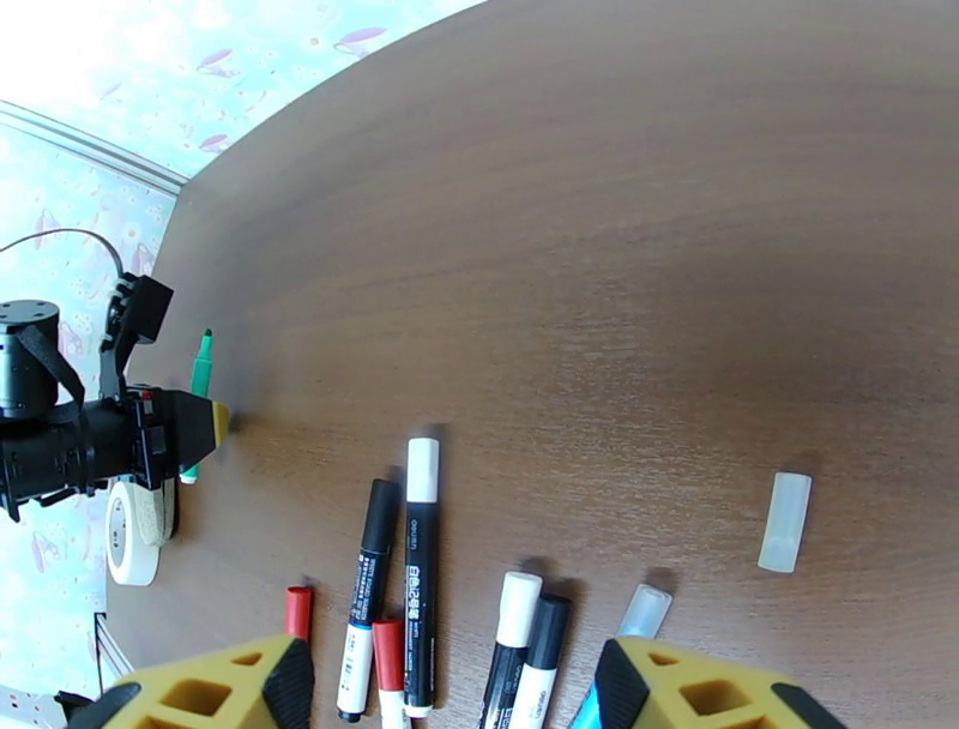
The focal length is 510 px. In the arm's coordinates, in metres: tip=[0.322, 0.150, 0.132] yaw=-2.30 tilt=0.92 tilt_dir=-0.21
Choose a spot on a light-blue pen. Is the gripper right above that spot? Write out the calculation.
Light-blue pen: at (651, 603)
Going straight down, the gripper lands at: (631, 595)
Offset right in the picture: about 0.008 m
Offset up in the picture: about -0.003 m
Picture right, in the arm's axes = (cos(yaw), sin(yaw)) = (cos(-2.30), sin(-2.30)) = (-0.666, -0.746)
Picture up, in the arm's axes = (-sin(yaw), cos(yaw)) = (0.746, -0.666)
Move = offset right * picture right + offset up * picture up = 0.008 * (-0.666, -0.746) + (-0.003) * (0.746, -0.666) = (-0.008, -0.004) m
Goal = tip + move = (0.322, 0.150) + (-0.008, -0.004) = (0.314, 0.146) m
Length of the move = sqrt((-0.008)^2 + (-0.004)^2) = 0.009 m
Lined up (within 0.02 m)? 0.009 < 0.02, so yes
